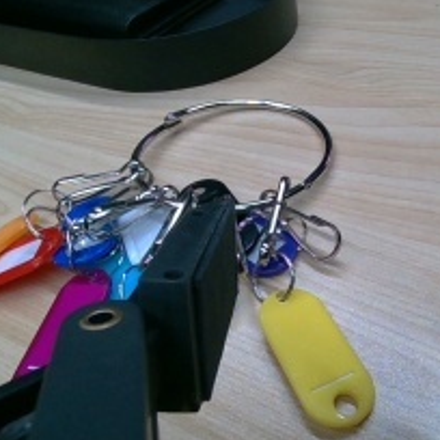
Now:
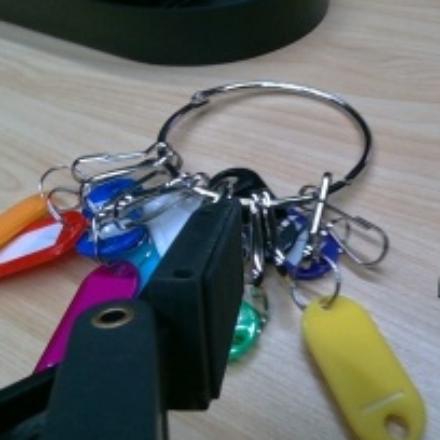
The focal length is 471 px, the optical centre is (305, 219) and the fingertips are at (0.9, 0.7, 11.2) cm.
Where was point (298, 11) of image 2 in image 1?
[268, 33]
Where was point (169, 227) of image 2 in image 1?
[140, 236]
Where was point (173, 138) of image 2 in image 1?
[146, 156]
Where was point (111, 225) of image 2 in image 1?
[85, 237]
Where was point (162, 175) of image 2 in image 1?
[135, 190]
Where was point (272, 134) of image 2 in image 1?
[240, 147]
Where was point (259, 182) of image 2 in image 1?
[225, 190]
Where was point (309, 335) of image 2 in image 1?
[266, 326]
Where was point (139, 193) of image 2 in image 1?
[107, 205]
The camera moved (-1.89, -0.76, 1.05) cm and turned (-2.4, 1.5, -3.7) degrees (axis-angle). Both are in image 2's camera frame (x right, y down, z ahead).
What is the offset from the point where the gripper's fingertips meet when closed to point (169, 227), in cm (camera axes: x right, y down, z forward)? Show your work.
In image 1: (140, 236)
Lens distortion: small
Corrected for the turn = (140, 236) rotated by (2.4, -1.5, 3.7) degrees = (126, 205)
Disparity in x = 126 - 169 = -43 px
Pixels from centre = 126 - 305 = -179 px
Depth = (focal length · move right - pixels from centre · move ahead) / disparity = (471 · (-1.89) - (-179) · 1.05) / (-43) = (-890.19 - (-187.95)) / (-43) = -702.24 / (-43) = 16.3 cm
Right of the camera = (x - centre x) · depth / focal length = (169 - 305) · 16.3 / 471 = -4.7 cm
Down from the camera = (y - centre y) · depth / focal length = (227 - 219) · 16.3 / 471 = 0.3 cm
Offset = (right, down, depth) - fingertips = (-4.7, 0.3, 16.3) - (0.9, 0.7, 11.2) = (-5.6, -0.4, 5.1) cm
Would closing now pinch that exact spot? no
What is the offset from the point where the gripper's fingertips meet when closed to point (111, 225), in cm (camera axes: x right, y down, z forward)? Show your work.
In image 1: (85, 237)
Lens distortion: small
Corrected for the turn = (85, 237) rotated by (2.4, -1.5, 3.7) degrees = (70, 203)
Disparity in x = 70 - 111 = -41 px
Pixels from centre = 70 - 305 = -235 px
Depth = (focal length · move right - pixels from centre · move ahead) / disparity = (471 · (-1.89) - (-235) · 1.05) / (-41) = (-890.19 - (-246.75)) / (-41) = -643.44 / (-41) = 15.7 cm
Right of the camera = (x - centre x) · depth / focal length = (111 - 305) · 15.7 / 471 = -6.5 cm
Down from the camera = (y - centre y) · depth / focal length = (225 - 219) · 15.7 / 471 = 0.2 cm
Offset = (right, down, depth) - fingertips = (-6.5, 0.2, 15.7) - (0.9, 0.7, 11.2) = (-7.4, -0.5, 4.5) cm
Would closing now pinch that exact spot? no
